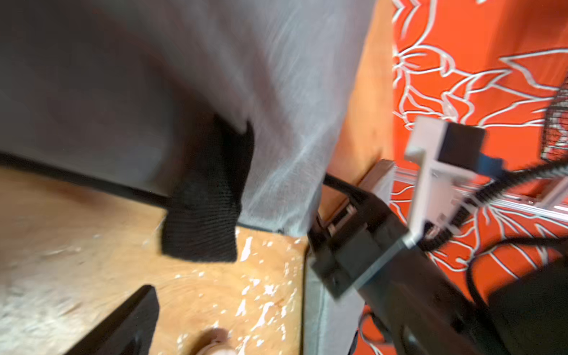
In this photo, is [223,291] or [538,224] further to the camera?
[538,224]

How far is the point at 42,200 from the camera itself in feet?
0.283

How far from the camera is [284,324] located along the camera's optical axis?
321 millimetres

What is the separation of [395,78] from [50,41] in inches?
26.30

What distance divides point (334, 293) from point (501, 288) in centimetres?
10.1

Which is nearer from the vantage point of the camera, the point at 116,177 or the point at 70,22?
the point at 70,22

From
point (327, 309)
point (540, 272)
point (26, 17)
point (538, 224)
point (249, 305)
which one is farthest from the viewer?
point (538, 224)

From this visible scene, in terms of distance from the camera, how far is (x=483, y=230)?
2.537 feet

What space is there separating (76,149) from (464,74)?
677 millimetres

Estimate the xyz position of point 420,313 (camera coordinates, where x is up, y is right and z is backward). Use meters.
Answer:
(-0.040, 0.043, -0.082)

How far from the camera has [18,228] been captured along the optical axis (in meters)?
0.083

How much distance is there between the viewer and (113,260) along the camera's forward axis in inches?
4.54

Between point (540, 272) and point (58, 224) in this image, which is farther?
point (540, 272)

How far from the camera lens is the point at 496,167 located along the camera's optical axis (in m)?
0.189

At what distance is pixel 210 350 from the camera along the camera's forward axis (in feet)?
0.597

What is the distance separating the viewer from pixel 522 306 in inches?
6.00

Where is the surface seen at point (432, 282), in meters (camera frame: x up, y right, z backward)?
(-0.066, 0.101, -0.177)

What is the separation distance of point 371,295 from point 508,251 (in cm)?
78.9

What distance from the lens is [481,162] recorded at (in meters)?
0.188

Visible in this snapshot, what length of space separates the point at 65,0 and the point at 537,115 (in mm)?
781

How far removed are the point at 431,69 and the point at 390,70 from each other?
0.103 metres

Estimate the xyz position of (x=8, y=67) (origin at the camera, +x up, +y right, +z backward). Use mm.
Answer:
(33, -89, -70)

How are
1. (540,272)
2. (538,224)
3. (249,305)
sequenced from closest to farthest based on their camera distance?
(540,272) < (249,305) < (538,224)
